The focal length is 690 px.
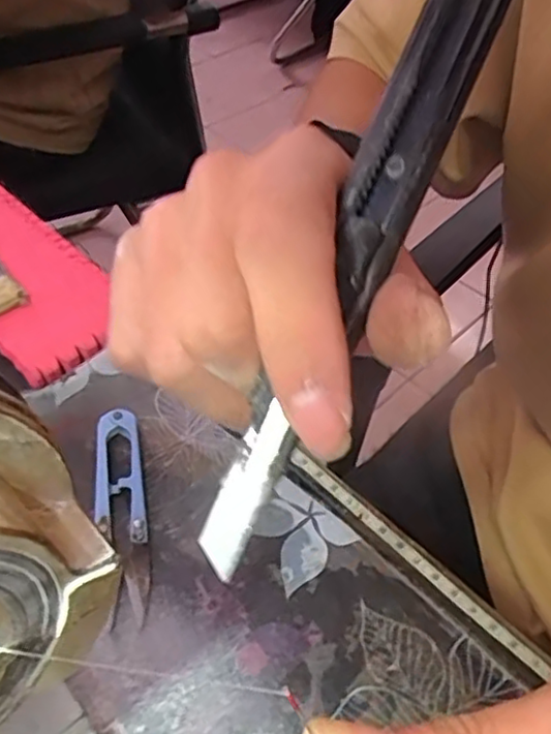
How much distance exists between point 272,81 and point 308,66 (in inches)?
5.25

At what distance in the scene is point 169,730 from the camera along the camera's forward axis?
0.263m

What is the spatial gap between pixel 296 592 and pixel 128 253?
0.575ft

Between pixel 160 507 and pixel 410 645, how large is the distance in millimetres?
124

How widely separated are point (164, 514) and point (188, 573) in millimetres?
30

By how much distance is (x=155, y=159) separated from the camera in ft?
3.092

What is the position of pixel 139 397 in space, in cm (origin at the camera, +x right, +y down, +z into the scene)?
(-7.1, 1.5, 35.8)

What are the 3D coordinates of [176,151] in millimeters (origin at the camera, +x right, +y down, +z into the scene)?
(-145, -315, 981)

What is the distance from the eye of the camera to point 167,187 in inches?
38.51

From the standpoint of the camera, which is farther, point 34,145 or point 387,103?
point 34,145

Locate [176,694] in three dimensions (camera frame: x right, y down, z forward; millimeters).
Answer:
(-38, 125, 271)

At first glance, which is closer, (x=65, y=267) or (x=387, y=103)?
(x=387, y=103)

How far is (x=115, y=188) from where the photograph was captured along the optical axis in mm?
903

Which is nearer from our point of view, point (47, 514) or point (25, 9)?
point (47, 514)

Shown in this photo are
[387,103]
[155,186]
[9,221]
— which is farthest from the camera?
[155,186]

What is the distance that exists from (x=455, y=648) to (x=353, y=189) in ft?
0.703

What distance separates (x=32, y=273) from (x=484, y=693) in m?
0.313

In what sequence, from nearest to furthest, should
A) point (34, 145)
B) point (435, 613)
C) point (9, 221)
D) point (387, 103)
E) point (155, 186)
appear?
point (387, 103)
point (435, 613)
point (9, 221)
point (34, 145)
point (155, 186)

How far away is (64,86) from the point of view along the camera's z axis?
0.768 metres

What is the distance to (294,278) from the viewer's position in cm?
13.2

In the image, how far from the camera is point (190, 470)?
0.336 metres

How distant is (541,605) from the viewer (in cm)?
40.8

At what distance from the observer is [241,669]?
279 mm
